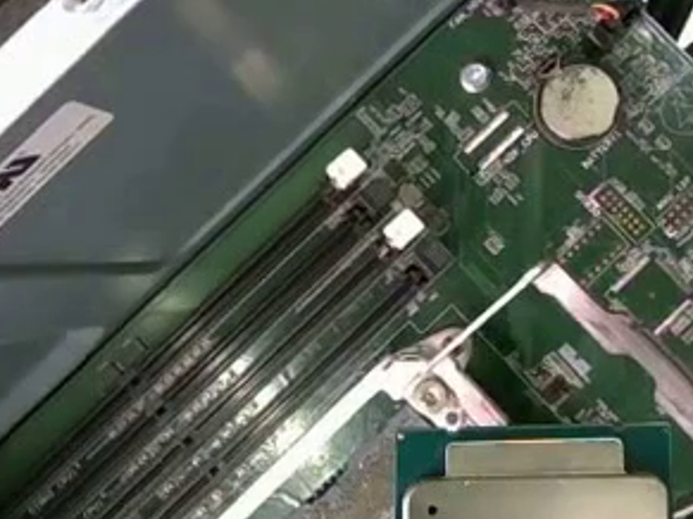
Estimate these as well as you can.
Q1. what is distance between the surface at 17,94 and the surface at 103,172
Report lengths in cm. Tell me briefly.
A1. The real-world distance between the surface at 17,94 and the surface at 103,172 is approximately 6.2 centimeters.

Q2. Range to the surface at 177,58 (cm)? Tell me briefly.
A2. The surface at 177,58 sits 13.6 centimeters from the camera.

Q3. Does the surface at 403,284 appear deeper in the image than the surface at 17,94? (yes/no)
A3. Yes.

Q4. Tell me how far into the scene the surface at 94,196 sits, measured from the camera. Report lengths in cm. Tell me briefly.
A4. Looking through the camera, the surface at 94,196 is about 17.1 centimeters away.

